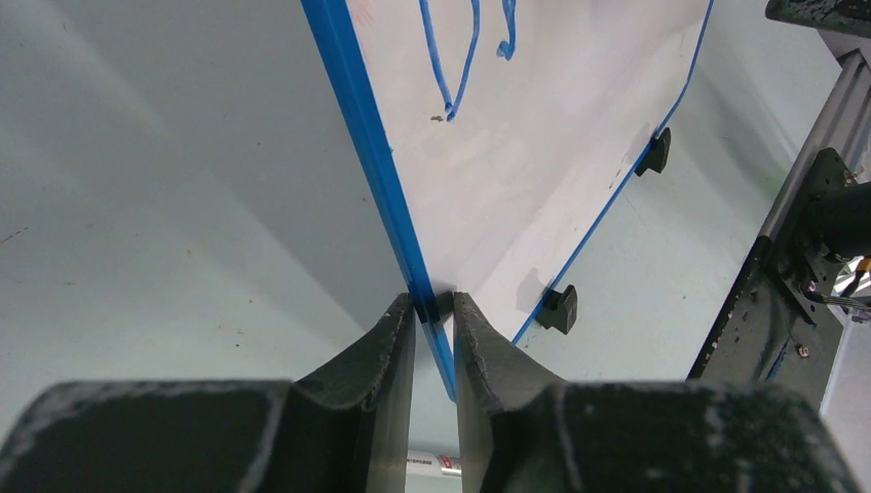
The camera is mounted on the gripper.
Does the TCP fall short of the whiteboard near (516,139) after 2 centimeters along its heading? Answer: Yes
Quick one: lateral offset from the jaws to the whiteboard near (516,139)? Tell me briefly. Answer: Something like 2.6 centimeters right.
